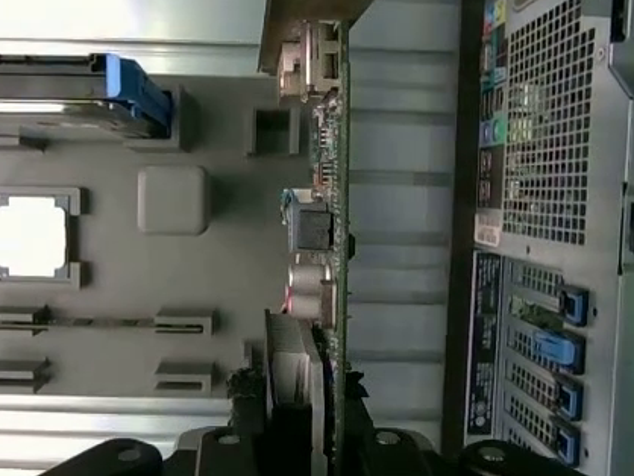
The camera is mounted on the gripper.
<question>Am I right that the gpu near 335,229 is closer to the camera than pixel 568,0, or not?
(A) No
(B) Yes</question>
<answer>(B)</answer>
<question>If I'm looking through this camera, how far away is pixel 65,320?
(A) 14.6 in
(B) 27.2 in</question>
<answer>(A)</answer>
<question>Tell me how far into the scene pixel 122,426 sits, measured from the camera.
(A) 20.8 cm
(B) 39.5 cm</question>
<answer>(B)</answer>
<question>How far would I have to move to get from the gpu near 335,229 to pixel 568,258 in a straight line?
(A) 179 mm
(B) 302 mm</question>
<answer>(A)</answer>
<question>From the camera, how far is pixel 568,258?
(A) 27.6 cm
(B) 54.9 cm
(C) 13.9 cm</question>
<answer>(A)</answer>
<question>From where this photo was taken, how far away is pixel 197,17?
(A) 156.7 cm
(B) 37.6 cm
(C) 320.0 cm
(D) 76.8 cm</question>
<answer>(B)</answer>
